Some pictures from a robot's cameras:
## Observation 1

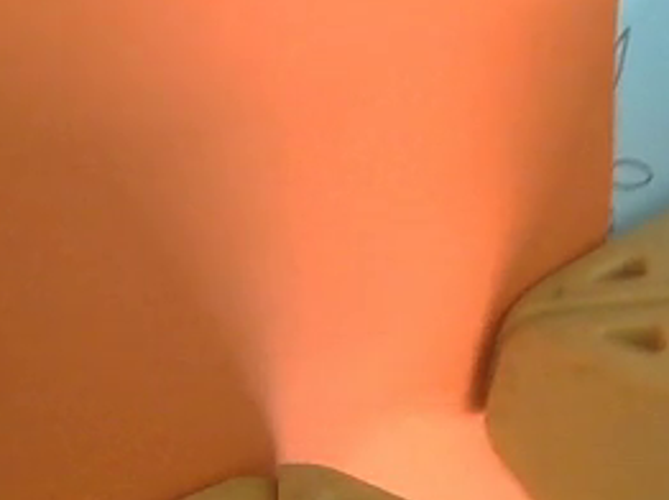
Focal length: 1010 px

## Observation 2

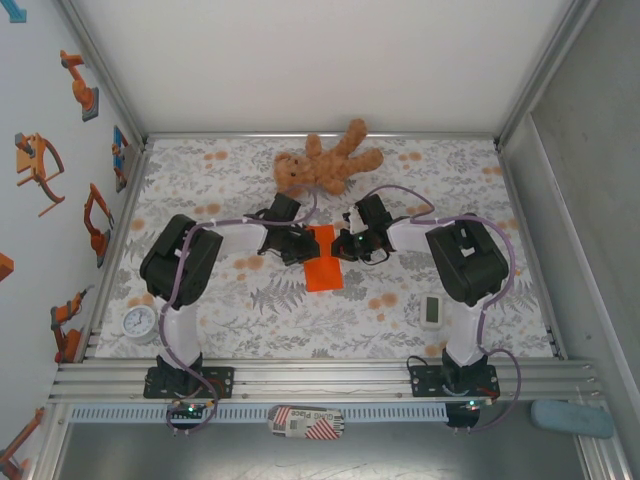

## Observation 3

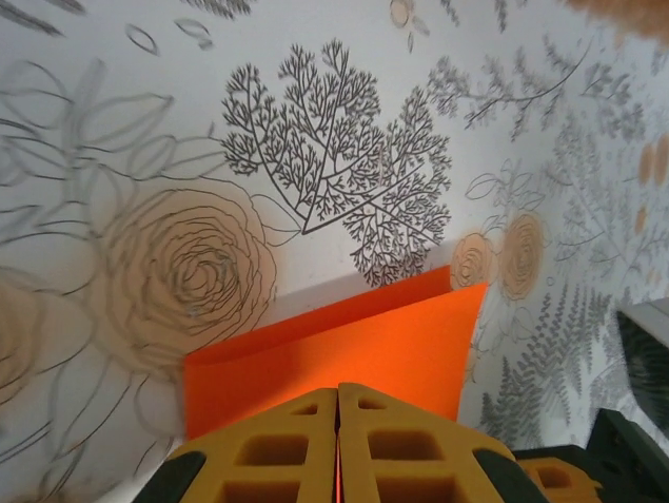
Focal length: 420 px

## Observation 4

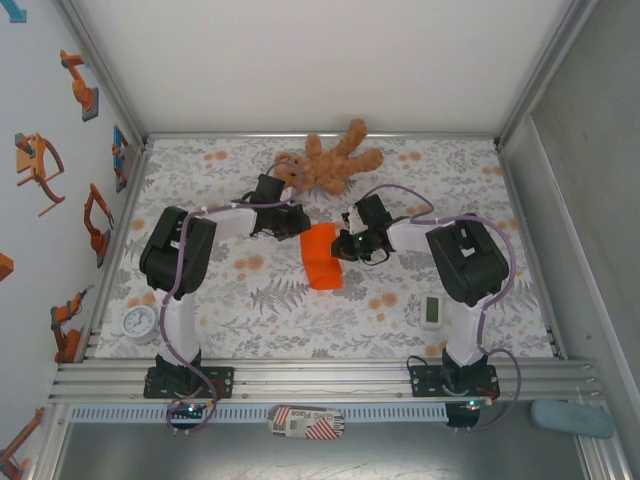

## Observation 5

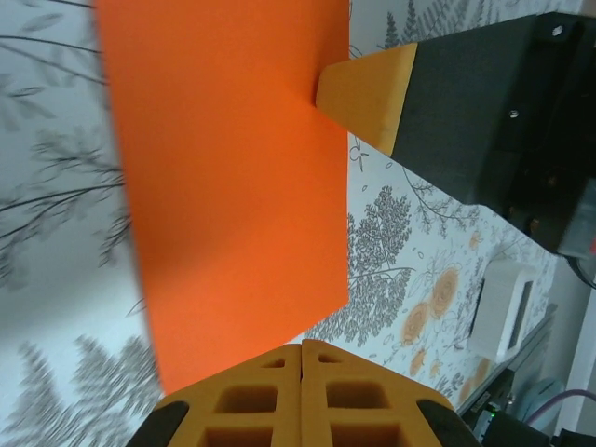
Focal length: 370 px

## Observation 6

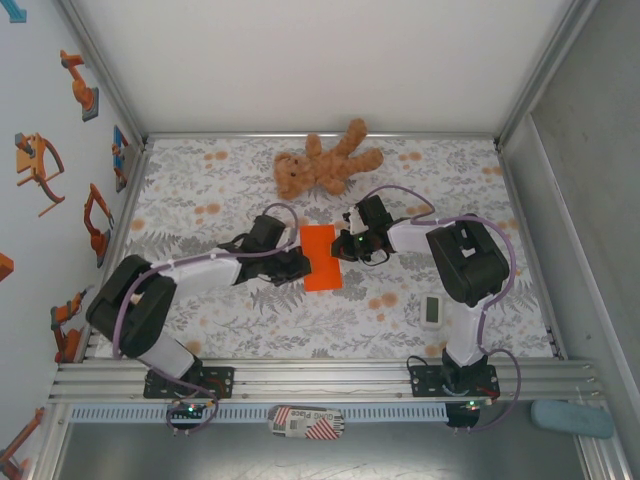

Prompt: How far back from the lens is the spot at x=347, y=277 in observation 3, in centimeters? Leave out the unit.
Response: 11.6

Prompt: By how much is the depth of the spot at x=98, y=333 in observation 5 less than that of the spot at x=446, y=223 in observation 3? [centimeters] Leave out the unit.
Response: 3.6

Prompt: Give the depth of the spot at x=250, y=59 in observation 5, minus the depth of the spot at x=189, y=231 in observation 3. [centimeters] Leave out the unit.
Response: 3.5

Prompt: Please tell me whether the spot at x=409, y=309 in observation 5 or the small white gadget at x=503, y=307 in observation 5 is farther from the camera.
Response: small white gadget at x=503, y=307 in observation 5

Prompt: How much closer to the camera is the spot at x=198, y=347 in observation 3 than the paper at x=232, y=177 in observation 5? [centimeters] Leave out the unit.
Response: 3.5

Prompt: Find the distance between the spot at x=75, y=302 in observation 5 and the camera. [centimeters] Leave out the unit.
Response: 10.1

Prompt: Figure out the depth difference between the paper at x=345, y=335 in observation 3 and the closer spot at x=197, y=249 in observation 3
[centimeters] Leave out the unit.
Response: 2.8

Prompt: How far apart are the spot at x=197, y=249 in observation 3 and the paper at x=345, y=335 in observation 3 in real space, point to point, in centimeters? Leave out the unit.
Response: 4.9

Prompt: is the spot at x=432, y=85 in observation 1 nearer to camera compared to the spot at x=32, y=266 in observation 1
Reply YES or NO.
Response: NO

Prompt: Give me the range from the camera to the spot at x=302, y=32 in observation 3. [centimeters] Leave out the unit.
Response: 9.6

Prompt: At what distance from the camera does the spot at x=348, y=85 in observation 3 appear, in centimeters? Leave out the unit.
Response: 10.6

